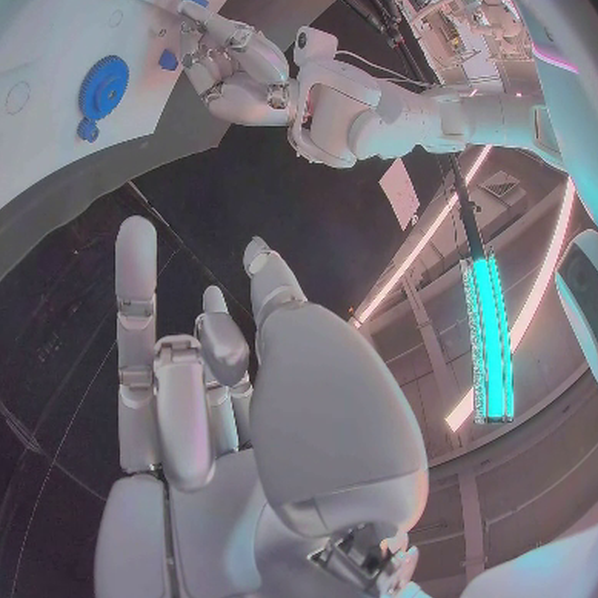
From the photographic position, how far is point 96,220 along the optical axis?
571 mm

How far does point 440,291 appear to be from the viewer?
2.78 metres

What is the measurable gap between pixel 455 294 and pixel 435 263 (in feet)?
1.99

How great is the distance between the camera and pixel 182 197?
34.80 inches

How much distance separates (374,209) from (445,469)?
5.204 ft

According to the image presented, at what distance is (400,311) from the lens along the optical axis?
2.85 metres

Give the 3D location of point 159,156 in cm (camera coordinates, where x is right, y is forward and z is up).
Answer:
(-29.7, 35.4, 26.2)

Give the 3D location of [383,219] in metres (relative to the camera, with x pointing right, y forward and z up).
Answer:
(0.520, 1.201, 0.395)

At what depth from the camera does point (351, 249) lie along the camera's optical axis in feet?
4.01

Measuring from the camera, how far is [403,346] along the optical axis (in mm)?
2713

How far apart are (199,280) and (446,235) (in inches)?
136.03

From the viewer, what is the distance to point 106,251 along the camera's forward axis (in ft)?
1.97

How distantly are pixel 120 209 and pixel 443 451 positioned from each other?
3224 mm

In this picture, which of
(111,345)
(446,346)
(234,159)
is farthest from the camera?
(446,346)

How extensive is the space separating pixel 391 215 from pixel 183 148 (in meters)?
1.16

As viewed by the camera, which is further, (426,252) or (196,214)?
(426,252)

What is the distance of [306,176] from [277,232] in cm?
28.4

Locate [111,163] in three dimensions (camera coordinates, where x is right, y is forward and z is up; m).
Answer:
(-0.287, 0.219, 0.183)

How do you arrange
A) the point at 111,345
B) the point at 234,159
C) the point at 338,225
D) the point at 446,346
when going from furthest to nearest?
the point at 446,346 → the point at 338,225 → the point at 234,159 → the point at 111,345

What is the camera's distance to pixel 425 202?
1227 mm

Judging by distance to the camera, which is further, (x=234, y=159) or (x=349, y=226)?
(x=349, y=226)

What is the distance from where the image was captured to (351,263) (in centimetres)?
125.6

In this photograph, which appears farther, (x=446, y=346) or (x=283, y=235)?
(x=446, y=346)
